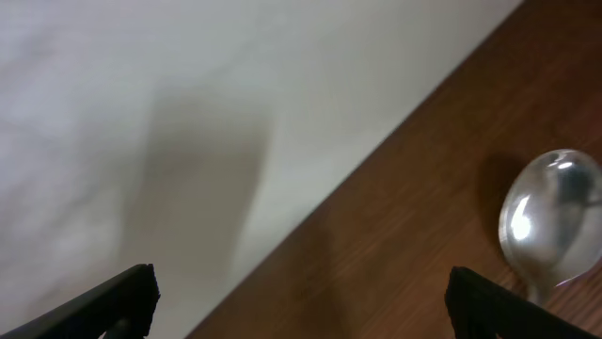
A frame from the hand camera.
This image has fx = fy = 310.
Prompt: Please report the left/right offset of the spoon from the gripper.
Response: Right: 13.4 cm.

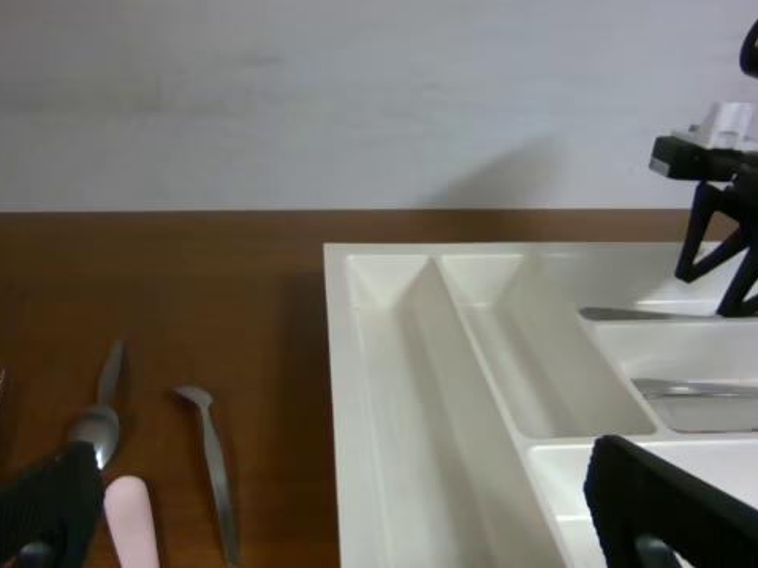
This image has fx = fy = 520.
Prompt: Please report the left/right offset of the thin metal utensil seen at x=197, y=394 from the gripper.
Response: Left: 10.2 cm.

